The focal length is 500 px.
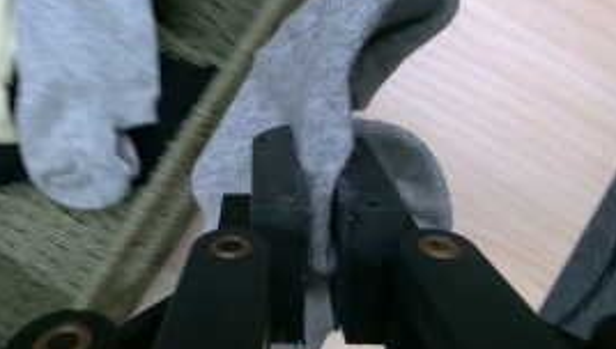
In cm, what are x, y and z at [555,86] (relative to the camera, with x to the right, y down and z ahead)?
(14.2, -5.2, 30.0)

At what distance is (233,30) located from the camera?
11.43 inches

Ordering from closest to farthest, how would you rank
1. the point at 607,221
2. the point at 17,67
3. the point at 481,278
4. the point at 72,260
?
1. the point at 481,278
2. the point at 17,67
3. the point at 72,260
4. the point at 607,221

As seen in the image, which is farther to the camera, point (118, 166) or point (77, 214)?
point (77, 214)

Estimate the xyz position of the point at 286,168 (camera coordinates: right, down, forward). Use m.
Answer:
(-0.004, -0.001, 0.091)

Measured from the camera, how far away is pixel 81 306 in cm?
17.3

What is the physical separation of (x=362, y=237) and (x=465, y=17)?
257 mm

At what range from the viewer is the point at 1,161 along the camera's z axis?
26.0cm

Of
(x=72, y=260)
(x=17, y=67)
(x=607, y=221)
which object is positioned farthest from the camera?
(x=607, y=221)

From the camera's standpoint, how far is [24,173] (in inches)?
10.58

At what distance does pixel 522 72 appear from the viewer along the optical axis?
0.984ft

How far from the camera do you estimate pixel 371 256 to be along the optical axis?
8.1 centimetres

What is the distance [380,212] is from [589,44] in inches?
11.09

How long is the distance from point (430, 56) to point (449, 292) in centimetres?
25.4

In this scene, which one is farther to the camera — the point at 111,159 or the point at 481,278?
the point at 111,159

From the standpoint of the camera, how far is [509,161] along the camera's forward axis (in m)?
0.299

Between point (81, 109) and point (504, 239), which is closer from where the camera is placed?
point (81, 109)

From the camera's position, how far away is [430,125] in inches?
11.72

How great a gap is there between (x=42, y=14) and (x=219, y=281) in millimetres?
238

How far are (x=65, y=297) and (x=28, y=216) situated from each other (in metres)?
0.052

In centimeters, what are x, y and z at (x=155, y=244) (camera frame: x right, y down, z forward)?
(-6.9, 3.1, 22.1)

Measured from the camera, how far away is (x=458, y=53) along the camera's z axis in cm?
29.9

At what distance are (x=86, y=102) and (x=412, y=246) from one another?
0.227m
